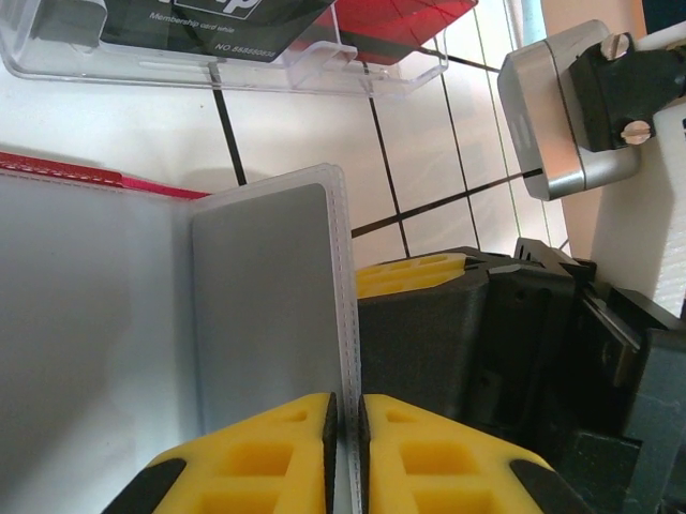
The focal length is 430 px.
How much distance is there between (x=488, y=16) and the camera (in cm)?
39.1

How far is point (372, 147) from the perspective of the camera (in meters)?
0.220

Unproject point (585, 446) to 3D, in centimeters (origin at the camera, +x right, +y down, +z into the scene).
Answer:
(5.0, 3.8, 8.5)

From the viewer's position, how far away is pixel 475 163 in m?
0.326

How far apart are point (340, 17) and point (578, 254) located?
498 millimetres

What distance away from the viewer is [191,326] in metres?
0.125

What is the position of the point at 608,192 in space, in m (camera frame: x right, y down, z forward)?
(0.080, -0.020, 0.125)

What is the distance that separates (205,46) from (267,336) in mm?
98

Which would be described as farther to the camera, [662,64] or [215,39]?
[215,39]

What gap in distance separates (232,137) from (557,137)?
10.6 centimetres

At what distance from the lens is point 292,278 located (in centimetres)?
10.0

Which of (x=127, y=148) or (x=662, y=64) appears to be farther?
(x=127, y=148)

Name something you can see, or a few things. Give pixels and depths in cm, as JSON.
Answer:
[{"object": "red card", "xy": [397, 21], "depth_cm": 18.9}, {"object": "black card", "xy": [204, 16], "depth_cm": 12.3}, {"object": "grey card", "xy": [268, 289], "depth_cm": 10.6}]

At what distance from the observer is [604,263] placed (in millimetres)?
128

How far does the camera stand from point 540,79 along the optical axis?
104 millimetres

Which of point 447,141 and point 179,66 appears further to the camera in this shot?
point 447,141

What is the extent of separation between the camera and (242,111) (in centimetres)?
15.7

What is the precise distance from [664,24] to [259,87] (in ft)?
1.780
